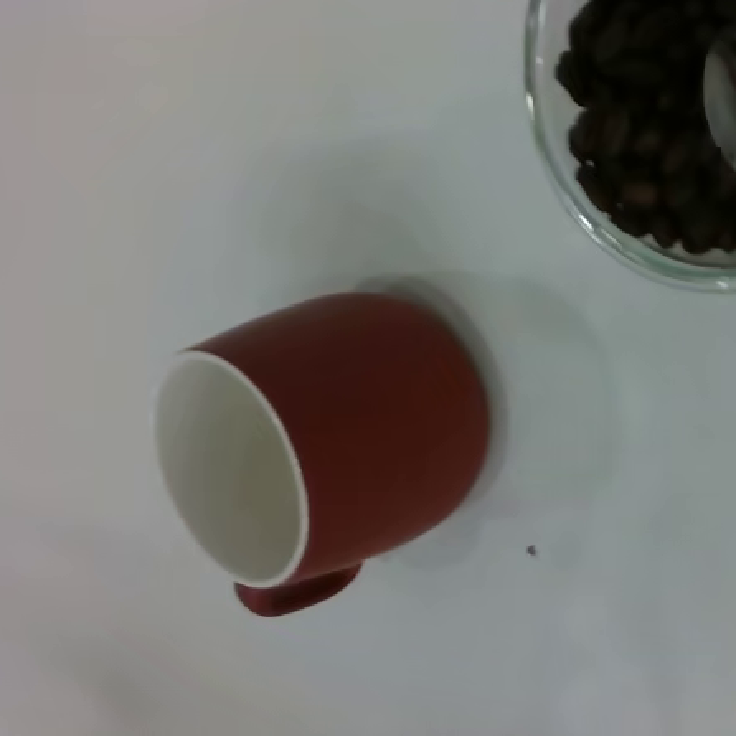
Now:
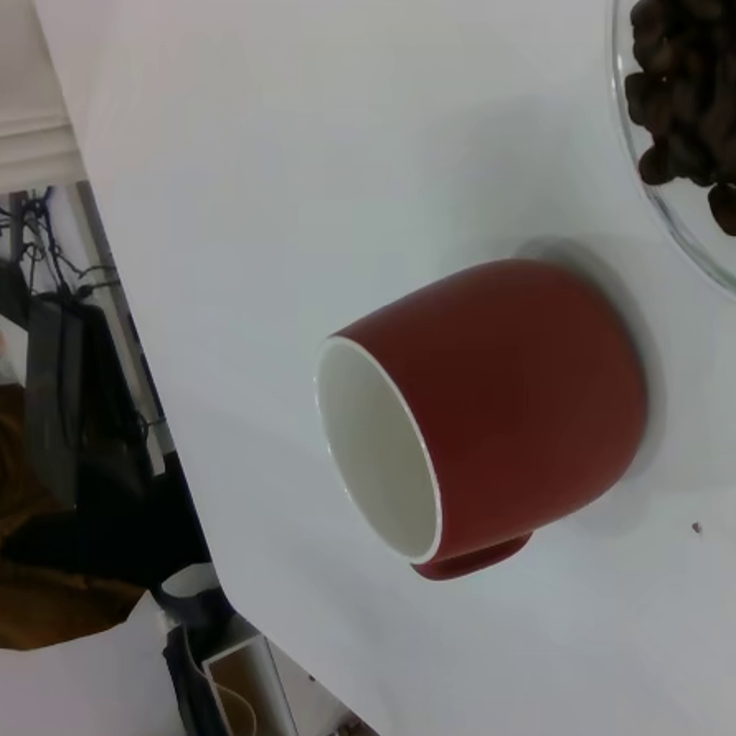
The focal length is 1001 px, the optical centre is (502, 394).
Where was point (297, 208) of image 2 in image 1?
[94, 247]
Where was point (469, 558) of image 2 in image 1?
[306, 588]
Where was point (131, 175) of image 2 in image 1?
out of view
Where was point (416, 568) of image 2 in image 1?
[251, 598]
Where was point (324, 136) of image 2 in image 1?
[138, 172]
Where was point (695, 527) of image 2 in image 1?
[530, 550]
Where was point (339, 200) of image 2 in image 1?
[149, 238]
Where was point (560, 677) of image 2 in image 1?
[368, 725]
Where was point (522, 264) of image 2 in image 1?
[372, 297]
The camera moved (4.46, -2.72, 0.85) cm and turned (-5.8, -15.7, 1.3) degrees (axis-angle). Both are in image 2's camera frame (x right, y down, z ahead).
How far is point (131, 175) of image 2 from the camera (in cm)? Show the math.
In image 1: out of view, so can't triangulate
Depth by eye: about 75.9 cm
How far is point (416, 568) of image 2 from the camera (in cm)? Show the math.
In image 1: (251, 598)
Lens distortion: small
Corrected for the turn = (251, 598) rotated by (5.8, 15.7, -1.3) degrees = (536, 492)
Shift in x = 536 - 416 = 120 px
Pixels from centre = 536 - 502 = 34 px
Depth = (focal length * move right - pixels from centre * move ahead) / shift = (1001 * 4.46 - 34 * 0.85) / 120 = (4464.46 - 28.9) / 120 = 4435.56 / 120 = 37.0 cm
